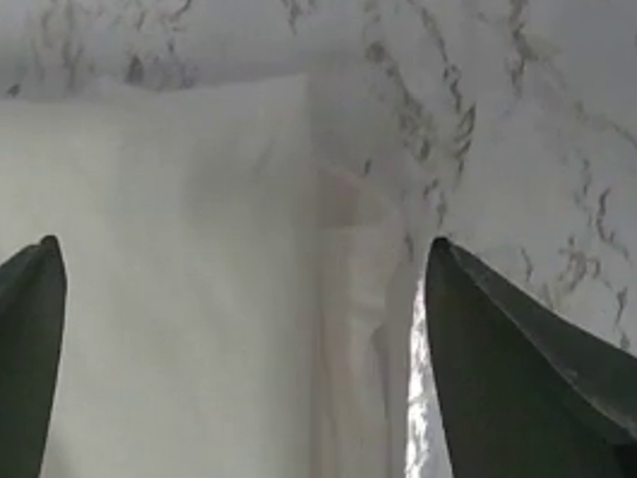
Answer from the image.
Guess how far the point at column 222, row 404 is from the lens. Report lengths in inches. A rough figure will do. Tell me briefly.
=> Estimated at 8 inches.
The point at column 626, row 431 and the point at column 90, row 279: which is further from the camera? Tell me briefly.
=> The point at column 90, row 279 lies farther out.
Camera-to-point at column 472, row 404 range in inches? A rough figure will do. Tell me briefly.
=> It's 5 inches away.
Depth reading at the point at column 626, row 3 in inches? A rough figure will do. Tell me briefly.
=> Maybe 6 inches.
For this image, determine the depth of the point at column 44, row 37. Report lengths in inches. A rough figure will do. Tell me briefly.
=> Close to 9 inches.
